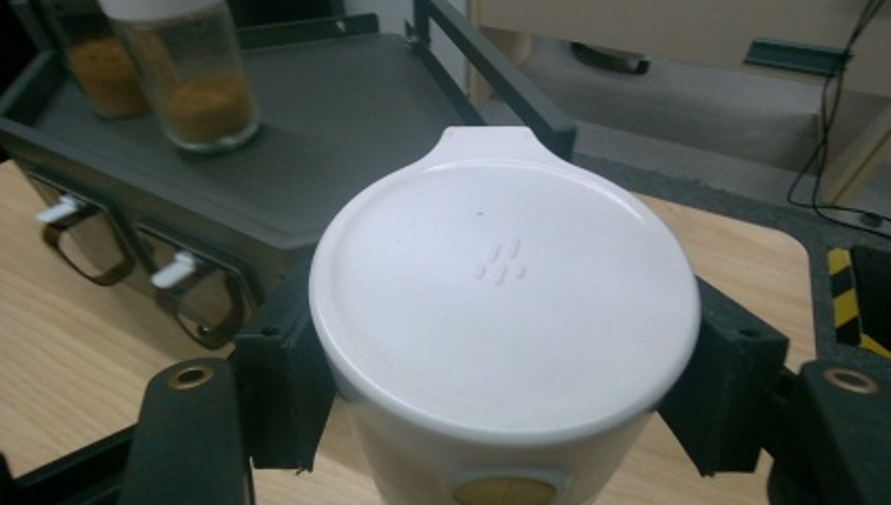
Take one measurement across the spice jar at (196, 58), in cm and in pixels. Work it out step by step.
True size ≈ 5.9 cm
Endpoints: (144, 85), (234, 40)
Size in pixels = √((234 - 144)² + (85 - 40)²) = 101 px
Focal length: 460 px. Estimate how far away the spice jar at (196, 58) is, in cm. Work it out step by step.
Distance = focal length · true size / size in pixels = 460 · 5.9 / 101 = 26.9 cm
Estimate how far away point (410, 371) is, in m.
0.06
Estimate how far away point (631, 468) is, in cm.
29.0
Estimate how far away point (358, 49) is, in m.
0.43
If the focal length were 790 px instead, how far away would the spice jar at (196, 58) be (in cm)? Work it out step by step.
Distance = focal length · true size / size in pixels = 790 · 5.9 / 101 = 46.1 cm
